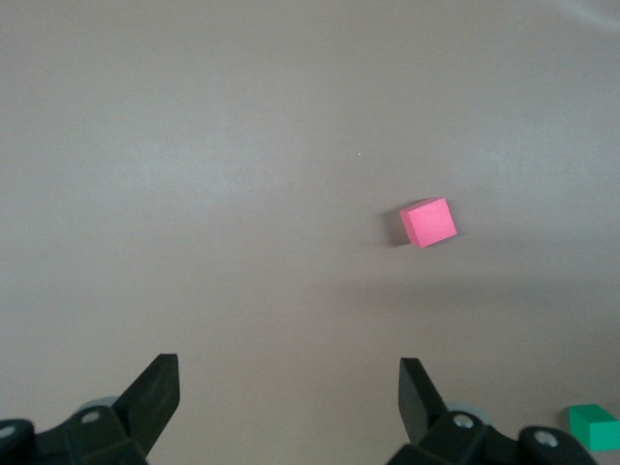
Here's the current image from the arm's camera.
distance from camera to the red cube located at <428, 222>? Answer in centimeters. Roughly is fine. 57 centimeters.
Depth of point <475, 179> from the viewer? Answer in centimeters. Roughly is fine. 62 centimeters.
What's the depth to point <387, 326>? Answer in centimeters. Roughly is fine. 65 centimeters.
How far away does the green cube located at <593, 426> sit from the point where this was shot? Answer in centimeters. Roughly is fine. 61 centimeters.
